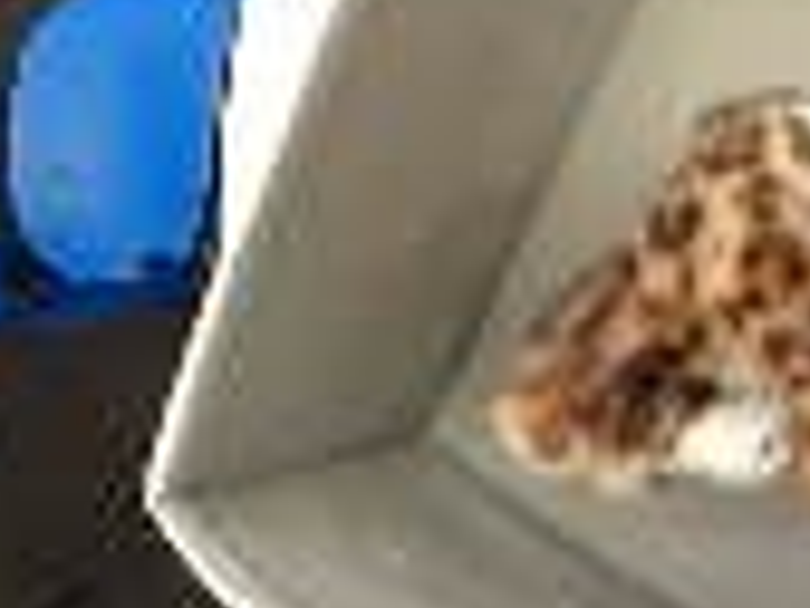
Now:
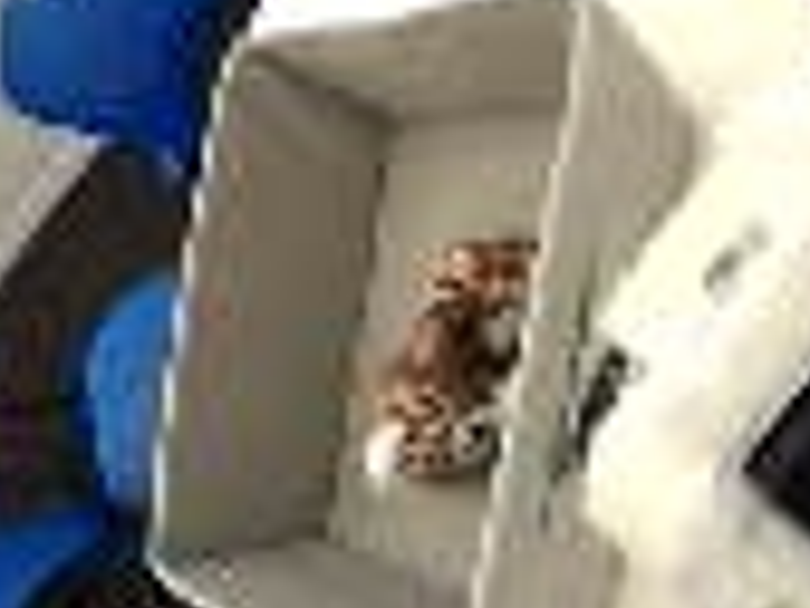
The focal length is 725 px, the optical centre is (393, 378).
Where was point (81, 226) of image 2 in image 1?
out of view
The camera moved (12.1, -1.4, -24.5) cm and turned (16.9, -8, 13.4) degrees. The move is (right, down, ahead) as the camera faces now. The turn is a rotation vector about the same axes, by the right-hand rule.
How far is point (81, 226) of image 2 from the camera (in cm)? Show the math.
Match in image 1: out of view, so can't triangulate
Depth by eye ≈ 239.7 cm
